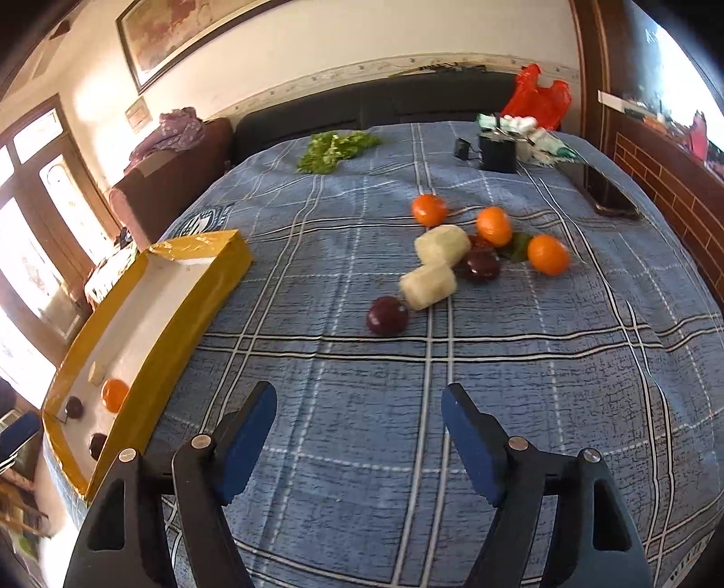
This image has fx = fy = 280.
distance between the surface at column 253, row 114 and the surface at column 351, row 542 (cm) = 193.8
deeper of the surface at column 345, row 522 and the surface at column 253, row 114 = surface at column 253, row 114
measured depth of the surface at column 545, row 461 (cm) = 6.0
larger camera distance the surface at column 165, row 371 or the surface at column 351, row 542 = surface at column 165, row 371
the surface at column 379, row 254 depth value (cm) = 25.3
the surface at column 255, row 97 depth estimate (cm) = 133.1
